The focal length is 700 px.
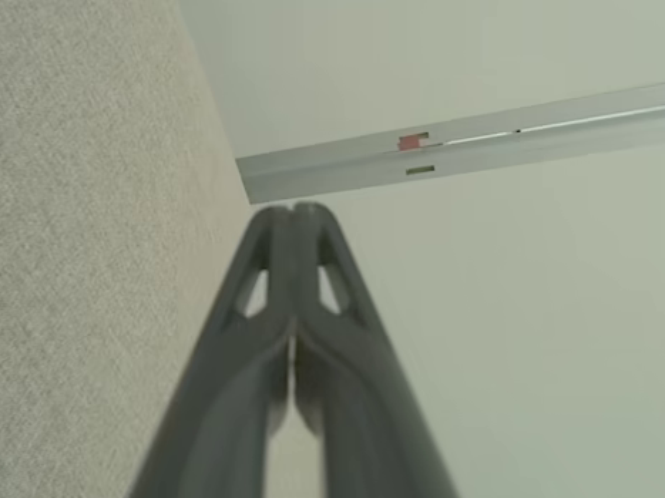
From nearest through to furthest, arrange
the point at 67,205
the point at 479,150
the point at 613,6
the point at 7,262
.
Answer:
the point at 7,262 → the point at 67,205 → the point at 613,6 → the point at 479,150

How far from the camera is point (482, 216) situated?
876mm

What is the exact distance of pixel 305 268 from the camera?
85 mm

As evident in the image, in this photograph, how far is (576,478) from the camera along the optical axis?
1.154 metres

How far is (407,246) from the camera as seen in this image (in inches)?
35.79

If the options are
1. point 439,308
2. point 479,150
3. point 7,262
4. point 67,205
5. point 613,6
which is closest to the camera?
point 7,262

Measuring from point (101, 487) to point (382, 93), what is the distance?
59.7 cm

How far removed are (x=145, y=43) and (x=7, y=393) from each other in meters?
0.203

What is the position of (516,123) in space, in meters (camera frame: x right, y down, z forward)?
(0.208, -0.145, 0.798)

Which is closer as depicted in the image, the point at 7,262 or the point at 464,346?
the point at 7,262

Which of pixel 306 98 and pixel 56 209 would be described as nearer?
pixel 56 209

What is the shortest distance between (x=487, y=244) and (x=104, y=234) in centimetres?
67.9

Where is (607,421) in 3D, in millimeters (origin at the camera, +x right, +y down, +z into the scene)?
(401, 252, 1074)

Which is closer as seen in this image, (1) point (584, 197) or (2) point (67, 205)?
(2) point (67, 205)

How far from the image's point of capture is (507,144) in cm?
81.4

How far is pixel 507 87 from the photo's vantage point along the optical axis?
2.521 ft

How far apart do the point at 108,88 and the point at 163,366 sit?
133 millimetres

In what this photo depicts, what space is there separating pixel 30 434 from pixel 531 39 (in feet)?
2.152

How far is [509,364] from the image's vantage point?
1.020 meters

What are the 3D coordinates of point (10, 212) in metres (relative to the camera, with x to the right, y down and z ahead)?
(-0.111, -0.012, 0.229)

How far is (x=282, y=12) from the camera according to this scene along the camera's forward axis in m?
0.728

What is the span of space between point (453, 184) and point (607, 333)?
1.039 ft

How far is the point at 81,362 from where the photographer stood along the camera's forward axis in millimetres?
262
